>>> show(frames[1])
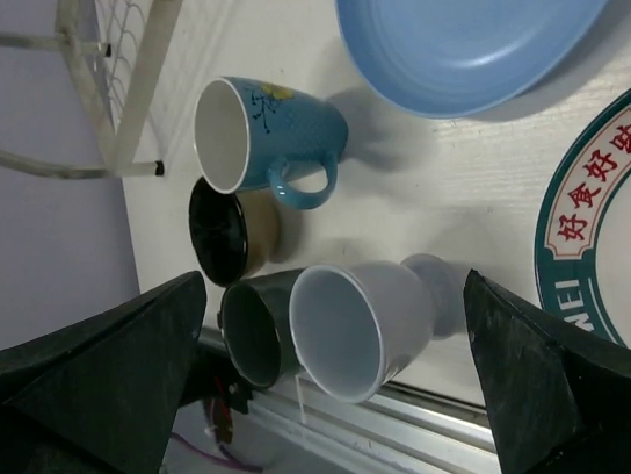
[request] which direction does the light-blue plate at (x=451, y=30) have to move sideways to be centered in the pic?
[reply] left
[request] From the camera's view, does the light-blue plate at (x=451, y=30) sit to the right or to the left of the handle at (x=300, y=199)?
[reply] right
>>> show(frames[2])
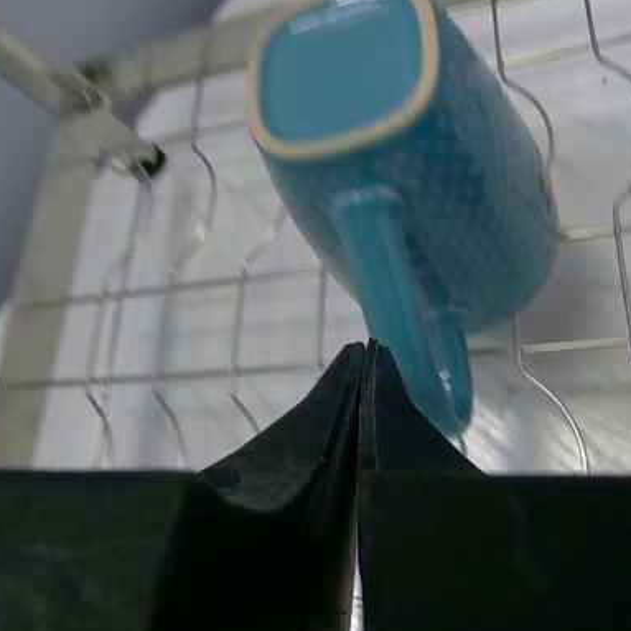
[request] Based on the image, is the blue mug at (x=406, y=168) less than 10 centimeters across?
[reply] yes
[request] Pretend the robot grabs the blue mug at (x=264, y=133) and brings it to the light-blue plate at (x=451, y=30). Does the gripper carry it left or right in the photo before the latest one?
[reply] right
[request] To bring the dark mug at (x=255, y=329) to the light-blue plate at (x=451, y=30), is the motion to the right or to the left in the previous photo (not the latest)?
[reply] right
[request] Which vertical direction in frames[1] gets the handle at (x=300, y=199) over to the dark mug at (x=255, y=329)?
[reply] down
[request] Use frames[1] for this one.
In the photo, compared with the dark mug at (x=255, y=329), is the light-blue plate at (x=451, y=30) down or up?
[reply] up
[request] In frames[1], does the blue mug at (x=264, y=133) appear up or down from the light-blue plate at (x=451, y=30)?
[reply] down
